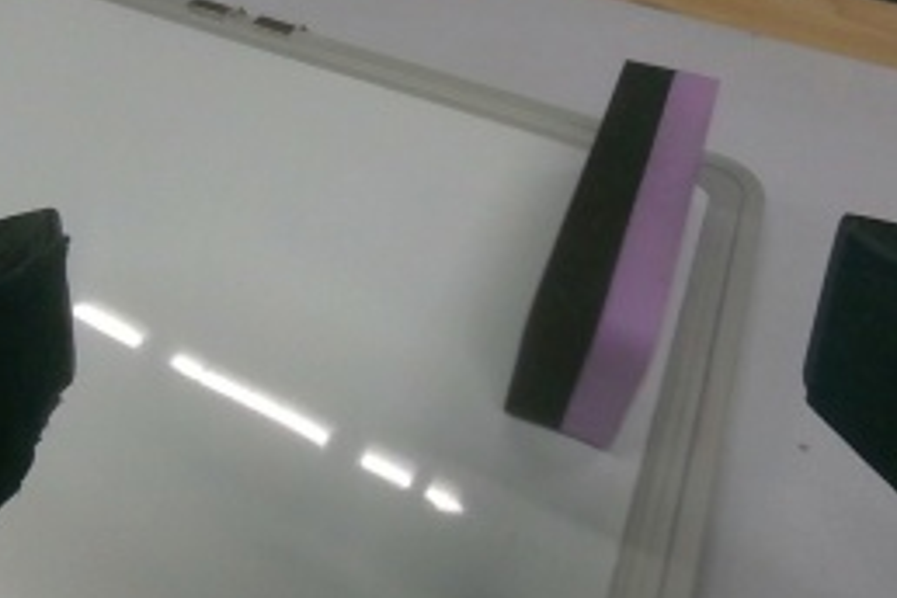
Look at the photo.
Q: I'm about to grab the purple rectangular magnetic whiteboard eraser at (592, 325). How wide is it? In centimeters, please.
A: 2.7
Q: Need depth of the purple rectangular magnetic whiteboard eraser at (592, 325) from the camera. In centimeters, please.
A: 16.6
